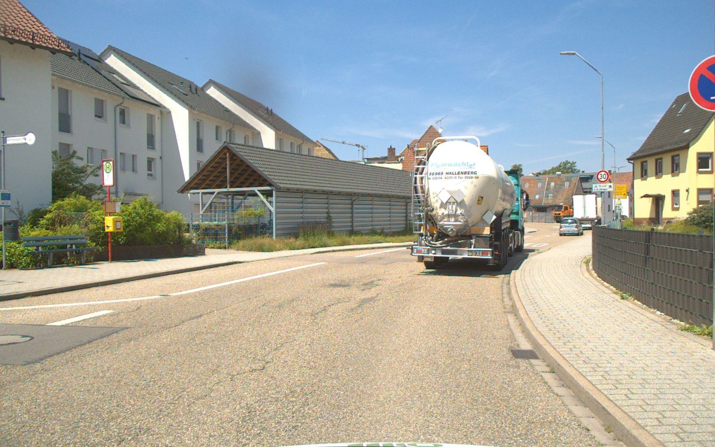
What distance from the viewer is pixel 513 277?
50.7ft

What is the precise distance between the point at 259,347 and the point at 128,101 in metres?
33.0

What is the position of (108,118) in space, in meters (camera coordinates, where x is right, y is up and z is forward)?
(-14.86, 5.64, 34.99)

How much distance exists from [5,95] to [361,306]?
14224mm

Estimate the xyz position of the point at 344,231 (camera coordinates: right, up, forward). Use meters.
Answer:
(-1.09, -0.62, 34.19)

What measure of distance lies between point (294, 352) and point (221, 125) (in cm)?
4023

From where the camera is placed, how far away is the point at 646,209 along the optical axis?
57014 millimetres

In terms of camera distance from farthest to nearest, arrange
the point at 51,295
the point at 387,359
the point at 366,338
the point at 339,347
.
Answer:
the point at 51,295 → the point at 366,338 → the point at 339,347 → the point at 387,359

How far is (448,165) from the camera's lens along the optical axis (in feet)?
55.4

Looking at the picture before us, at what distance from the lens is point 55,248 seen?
657 inches

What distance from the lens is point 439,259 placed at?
20.5 m

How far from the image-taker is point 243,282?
48.8 ft

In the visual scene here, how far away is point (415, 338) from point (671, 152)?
171 ft

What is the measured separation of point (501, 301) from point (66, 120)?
91.9ft

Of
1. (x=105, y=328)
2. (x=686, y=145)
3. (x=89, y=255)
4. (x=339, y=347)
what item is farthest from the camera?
(x=686, y=145)

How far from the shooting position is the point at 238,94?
56.1 meters

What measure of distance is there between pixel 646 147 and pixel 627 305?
53606 millimetres

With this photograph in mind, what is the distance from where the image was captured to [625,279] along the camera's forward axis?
11.9 m

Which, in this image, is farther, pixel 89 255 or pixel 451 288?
pixel 89 255

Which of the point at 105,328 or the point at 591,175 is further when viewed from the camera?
the point at 591,175

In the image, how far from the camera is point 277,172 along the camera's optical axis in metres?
29.5

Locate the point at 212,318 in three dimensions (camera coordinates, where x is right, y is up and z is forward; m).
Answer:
(-2.36, -1.46, 9.39)

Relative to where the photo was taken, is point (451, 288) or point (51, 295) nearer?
point (51, 295)
